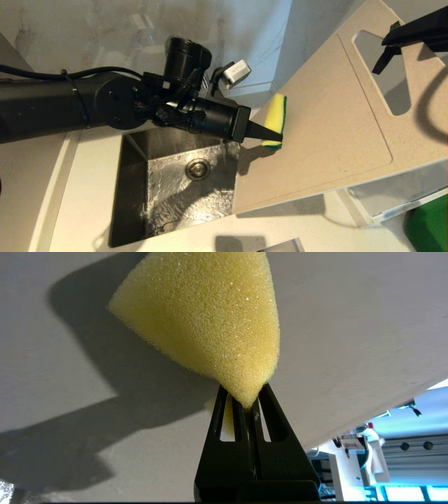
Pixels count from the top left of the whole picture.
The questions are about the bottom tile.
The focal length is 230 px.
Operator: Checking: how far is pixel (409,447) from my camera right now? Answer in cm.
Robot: That's 350.0 centimeters.
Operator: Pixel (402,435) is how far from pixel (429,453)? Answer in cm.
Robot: Around 37.4 centimeters.
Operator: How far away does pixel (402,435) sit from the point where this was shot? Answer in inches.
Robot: It's 140.7 inches away.
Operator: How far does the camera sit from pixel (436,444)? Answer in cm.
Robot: About 330.8 centimeters from the camera.
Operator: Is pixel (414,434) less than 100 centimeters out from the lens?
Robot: nope
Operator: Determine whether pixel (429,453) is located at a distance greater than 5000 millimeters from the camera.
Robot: nope
